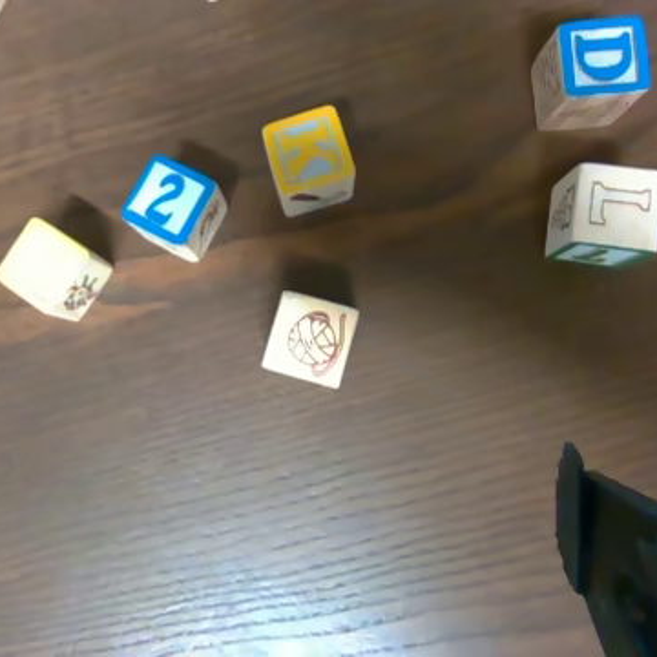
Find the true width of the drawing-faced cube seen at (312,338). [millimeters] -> 31
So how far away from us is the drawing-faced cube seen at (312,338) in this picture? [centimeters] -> 22.2
